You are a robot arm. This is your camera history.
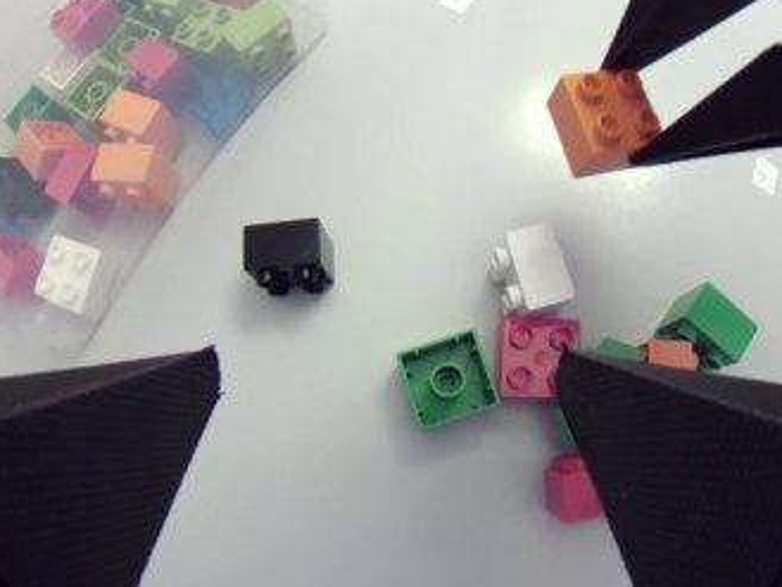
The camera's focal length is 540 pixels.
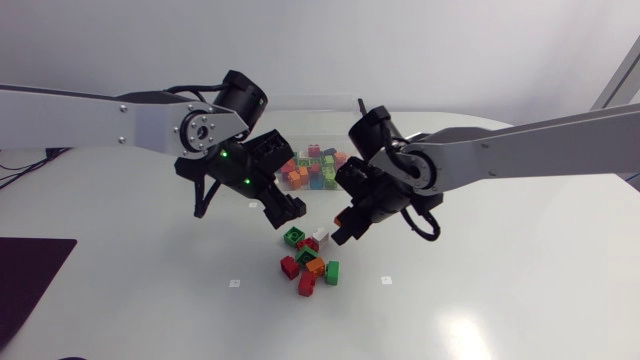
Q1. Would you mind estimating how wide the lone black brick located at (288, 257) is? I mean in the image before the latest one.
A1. 0.035 m

